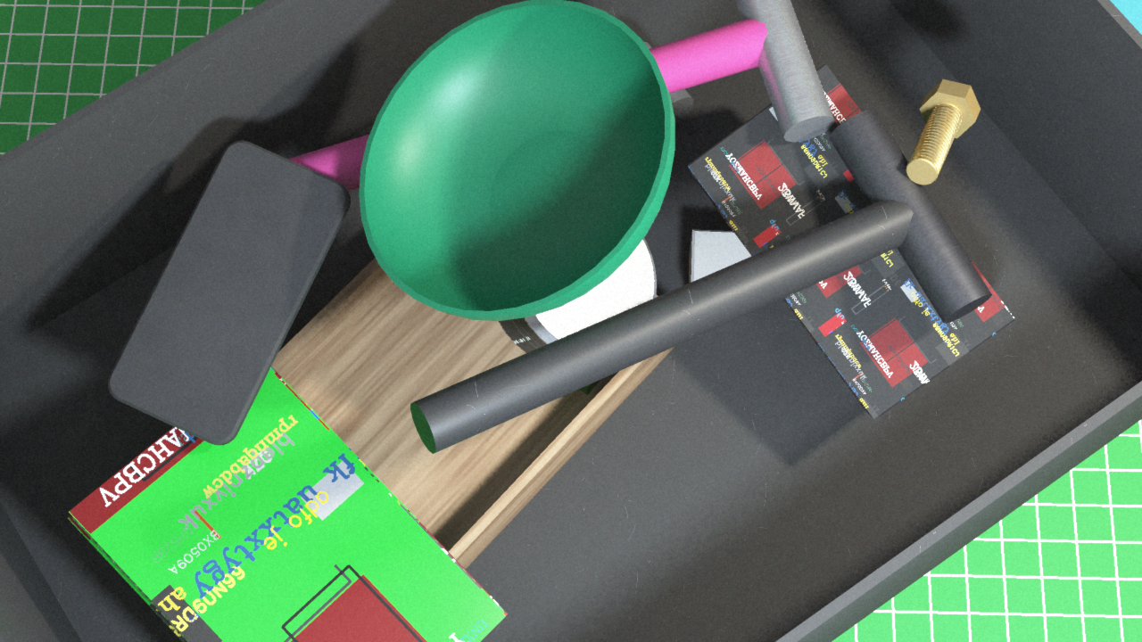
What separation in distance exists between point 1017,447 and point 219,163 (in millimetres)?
453

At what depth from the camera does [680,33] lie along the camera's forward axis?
1004 millimetres

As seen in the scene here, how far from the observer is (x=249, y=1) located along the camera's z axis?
1.019 m

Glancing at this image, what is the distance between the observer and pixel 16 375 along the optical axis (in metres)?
0.936

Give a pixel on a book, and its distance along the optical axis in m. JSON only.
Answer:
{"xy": [278, 539], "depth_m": 0.830}

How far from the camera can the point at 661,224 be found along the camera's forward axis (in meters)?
0.962

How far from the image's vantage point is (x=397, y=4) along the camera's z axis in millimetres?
892

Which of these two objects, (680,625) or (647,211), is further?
(680,625)

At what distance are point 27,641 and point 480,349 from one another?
29.3 cm

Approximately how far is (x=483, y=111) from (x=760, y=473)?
9.79 inches

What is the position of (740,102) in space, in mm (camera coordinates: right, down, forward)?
(101, -129, 987)

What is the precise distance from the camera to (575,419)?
0.884m

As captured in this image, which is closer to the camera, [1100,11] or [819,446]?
[1100,11]

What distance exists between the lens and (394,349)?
3.068 ft

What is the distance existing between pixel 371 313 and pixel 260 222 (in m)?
0.120

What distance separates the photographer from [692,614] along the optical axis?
0.885 metres

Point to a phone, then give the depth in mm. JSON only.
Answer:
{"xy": [229, 292], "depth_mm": 835}

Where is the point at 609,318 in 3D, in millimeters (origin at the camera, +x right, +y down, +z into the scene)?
(18, -1, 766)

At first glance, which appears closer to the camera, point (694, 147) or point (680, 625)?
point (680, 625)
